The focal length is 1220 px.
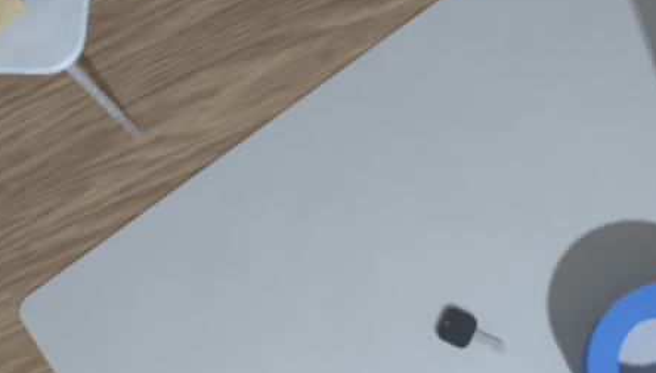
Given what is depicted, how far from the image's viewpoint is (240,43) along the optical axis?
3.048 feet

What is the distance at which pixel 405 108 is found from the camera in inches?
35.60

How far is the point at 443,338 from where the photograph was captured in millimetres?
863

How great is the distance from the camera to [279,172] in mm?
903

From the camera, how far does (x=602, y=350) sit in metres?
0.808
